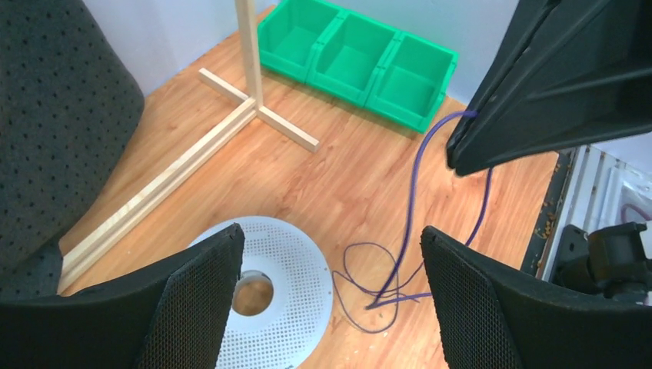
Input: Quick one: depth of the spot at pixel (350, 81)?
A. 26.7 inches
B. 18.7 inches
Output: A. 26.7 inches
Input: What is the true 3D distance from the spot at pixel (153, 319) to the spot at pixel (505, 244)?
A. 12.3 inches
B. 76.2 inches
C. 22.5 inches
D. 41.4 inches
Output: C. 22.5 inches
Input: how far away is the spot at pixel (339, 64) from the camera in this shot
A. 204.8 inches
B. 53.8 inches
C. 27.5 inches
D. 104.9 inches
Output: C. 27.5 inches
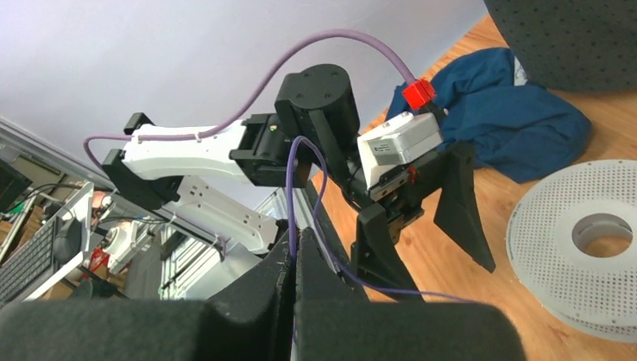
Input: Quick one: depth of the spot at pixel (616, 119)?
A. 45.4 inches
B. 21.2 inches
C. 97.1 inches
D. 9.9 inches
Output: B. 21.2 inches
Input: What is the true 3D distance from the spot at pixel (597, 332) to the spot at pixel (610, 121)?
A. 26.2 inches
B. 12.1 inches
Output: B. 12.1 inches
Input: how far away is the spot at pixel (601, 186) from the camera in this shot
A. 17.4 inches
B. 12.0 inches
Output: A. 17.4 inches
